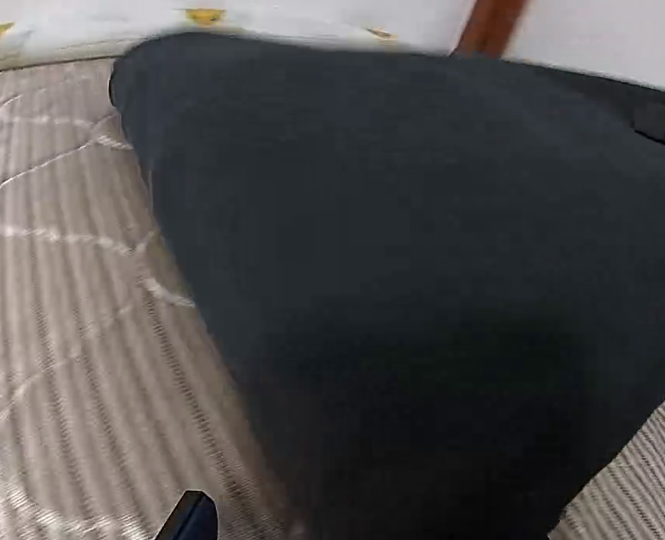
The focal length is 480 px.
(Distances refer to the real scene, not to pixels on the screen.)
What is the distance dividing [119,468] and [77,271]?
0.10m

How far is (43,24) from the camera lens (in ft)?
1.29

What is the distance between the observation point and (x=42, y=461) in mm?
131

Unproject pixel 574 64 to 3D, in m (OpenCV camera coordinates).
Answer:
(0.344, -0.324, 0.601)

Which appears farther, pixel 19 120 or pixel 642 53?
pixel 642 53

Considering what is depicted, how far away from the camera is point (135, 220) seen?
0.24 metres

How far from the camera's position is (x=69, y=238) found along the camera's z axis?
214mm

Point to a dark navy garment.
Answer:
(439, 302)

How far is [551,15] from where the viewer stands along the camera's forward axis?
2.005 ft

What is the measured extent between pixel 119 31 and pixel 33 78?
10.5 centimetres

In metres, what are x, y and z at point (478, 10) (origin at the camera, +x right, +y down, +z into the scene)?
(0.223, -0.435, 0.674)

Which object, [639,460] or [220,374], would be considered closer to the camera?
[220,374]

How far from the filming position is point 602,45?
21.96 inches

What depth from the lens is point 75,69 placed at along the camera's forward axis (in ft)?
1.32

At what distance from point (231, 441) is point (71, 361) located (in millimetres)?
71

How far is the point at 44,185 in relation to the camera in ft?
0.80

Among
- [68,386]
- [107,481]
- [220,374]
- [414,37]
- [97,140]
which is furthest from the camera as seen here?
[414,37]

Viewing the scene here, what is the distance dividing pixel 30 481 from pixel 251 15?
553 millimetres
